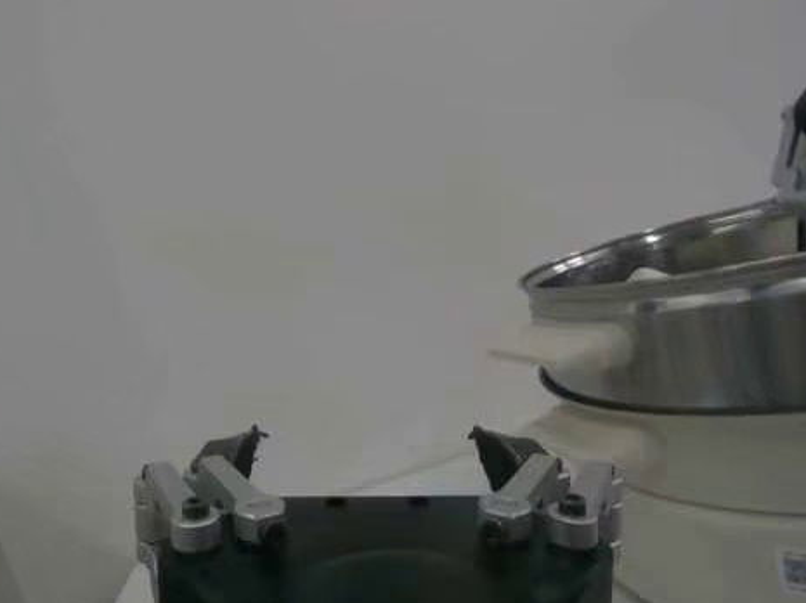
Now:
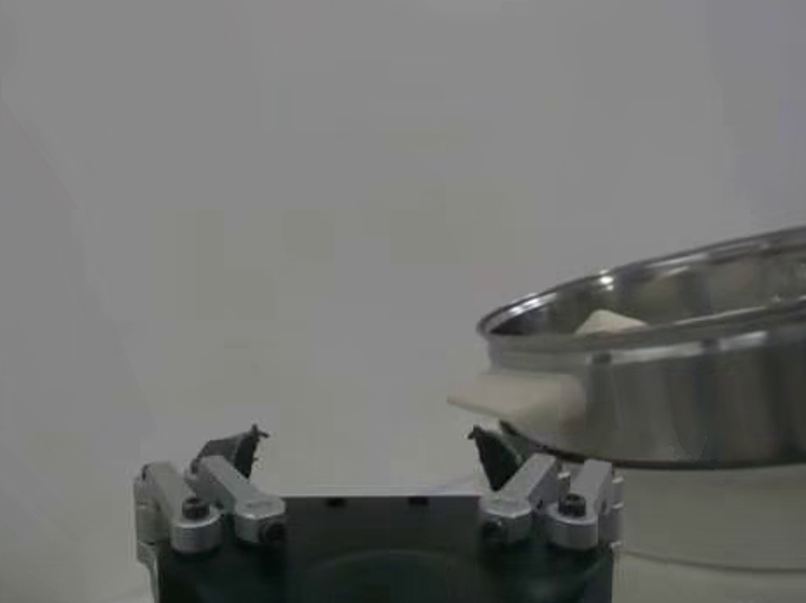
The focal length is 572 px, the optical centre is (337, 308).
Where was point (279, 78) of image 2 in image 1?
[319, 40]
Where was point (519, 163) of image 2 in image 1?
[561, 124]
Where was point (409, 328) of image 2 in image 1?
[447, 291]
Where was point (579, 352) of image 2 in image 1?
[625, 301]
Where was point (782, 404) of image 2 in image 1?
out of view
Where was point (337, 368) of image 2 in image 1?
[374, 330]
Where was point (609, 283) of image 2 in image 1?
[655, 241]
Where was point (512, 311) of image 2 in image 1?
[555, 268]
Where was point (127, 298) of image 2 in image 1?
[171, 261]
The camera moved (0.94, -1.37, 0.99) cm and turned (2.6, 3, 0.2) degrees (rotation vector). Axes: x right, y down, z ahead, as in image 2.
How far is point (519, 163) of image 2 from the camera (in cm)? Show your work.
Match in image 1: (561, 124)
Lens distortion: small
With the camera's turn undone = (561, 124) rotated by (-2.6, -3, -0.2) degrees = (524, 155)
Disparity in y = 155 - 163 = -8 px, too small to triangulate
Depth by eye ~ 69.4 cm
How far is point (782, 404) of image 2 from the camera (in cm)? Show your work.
Match in image 1: out of view, so can't triangulate
Depth by eye ~ 25.1 cm
